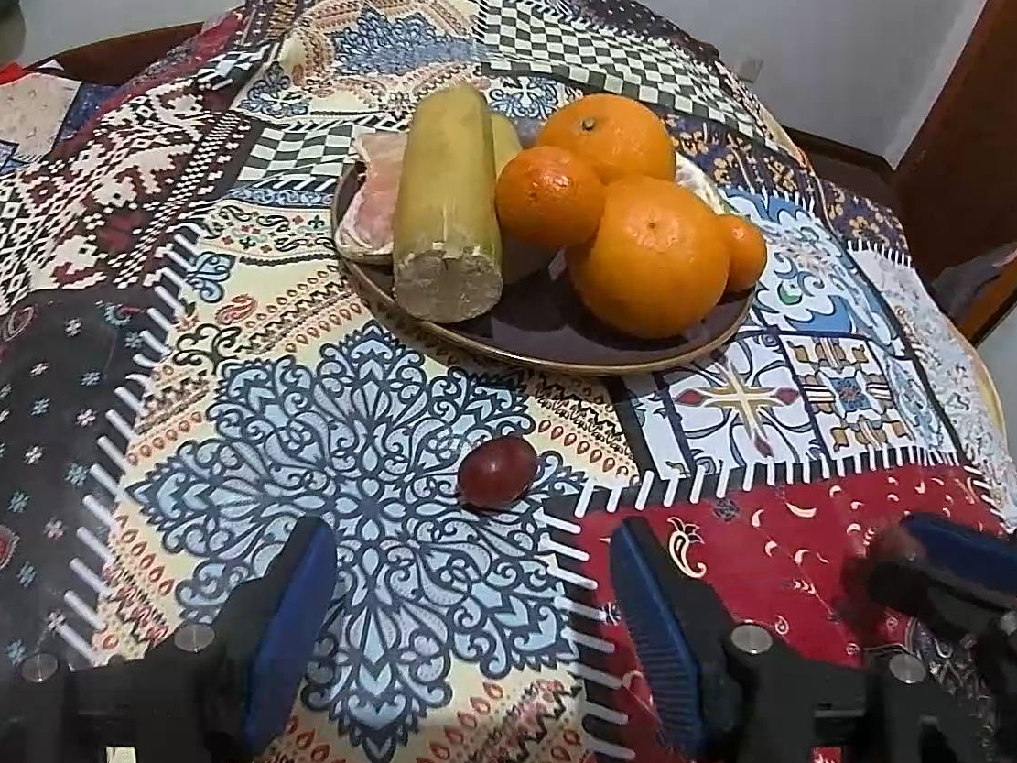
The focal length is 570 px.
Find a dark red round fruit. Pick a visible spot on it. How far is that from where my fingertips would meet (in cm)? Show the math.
Where the fingertips would meet: at (475, 531), depth ≈ 13.1 cm
Dark red round fruit: at (497, 470), depth ≈ 16.0 cm
Forward = object depth - fingertip depth = 16.0 - 13.1 = 2.9 cm
Right of the fingertips ≈ 0.6 cm
Down from the fingertips ≈ -1.0 cm
Distance = √(forward² + right² + down²) = √(2.9² + 0.6² + (-1.0)²) = 3.1 cm
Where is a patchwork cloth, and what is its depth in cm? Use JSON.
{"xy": [115, 362], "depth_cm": 16.8}
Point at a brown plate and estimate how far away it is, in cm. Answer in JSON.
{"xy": [537, 325], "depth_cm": 21.2}
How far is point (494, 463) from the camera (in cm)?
16.0
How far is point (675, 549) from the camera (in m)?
0.16
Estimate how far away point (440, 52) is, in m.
0.39
